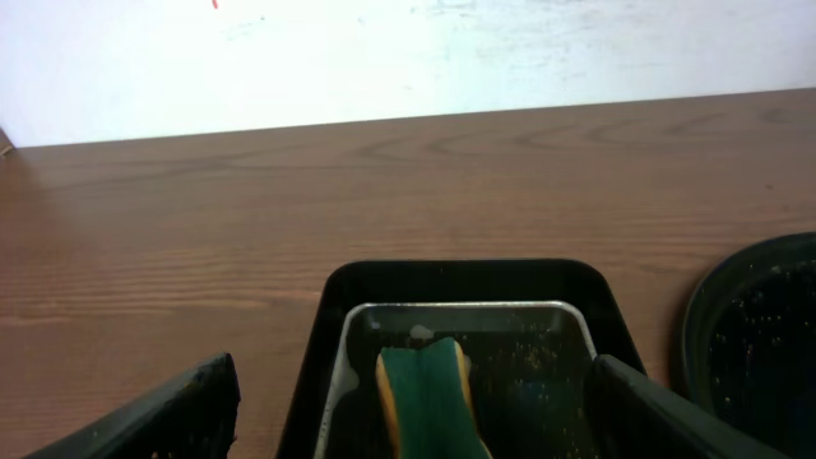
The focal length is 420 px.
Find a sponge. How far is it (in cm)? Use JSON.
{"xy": [423, 388], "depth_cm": 22.9}
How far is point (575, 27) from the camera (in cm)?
52.5
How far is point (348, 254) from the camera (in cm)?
36.7
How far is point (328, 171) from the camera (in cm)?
48.6
